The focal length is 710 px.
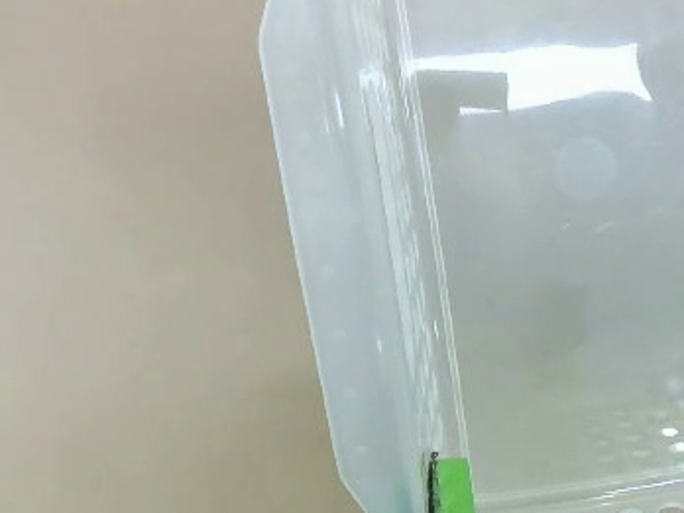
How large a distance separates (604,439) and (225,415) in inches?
5.08

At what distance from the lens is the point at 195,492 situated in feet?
0.833

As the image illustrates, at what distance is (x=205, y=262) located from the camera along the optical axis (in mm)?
235

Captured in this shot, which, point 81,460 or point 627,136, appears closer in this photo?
point 627,136

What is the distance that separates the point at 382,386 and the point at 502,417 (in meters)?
0.118

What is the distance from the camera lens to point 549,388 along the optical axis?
21.0 cm

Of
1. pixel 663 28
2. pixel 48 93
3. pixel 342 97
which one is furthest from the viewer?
pixel 48 93

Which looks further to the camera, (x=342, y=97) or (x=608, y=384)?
(x=608, y=384)

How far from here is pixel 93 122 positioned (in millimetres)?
237

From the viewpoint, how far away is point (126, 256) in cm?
24.2

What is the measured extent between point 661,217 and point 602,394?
58mm

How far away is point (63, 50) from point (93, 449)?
0.151m

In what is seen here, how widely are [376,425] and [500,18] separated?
0.124 metres

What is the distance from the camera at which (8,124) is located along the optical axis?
247 millimetres

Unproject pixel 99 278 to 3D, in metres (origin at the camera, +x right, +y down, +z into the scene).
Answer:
(-0.088, 0.007, 0.247)

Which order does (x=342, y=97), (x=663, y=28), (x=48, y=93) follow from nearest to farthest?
(x=342, y=97), (x=663, y=28), (x=48, y=93)

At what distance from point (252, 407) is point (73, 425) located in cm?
8.0

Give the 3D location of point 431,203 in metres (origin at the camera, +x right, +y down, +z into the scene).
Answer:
(0.026, -0.016, 0.208)

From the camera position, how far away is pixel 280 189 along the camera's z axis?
0.223 meters

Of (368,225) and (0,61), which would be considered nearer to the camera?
(368,225)

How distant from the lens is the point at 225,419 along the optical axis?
0.244 m

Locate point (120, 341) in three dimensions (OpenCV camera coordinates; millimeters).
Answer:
(-81, 30, 250)

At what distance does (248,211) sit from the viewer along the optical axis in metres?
0.227
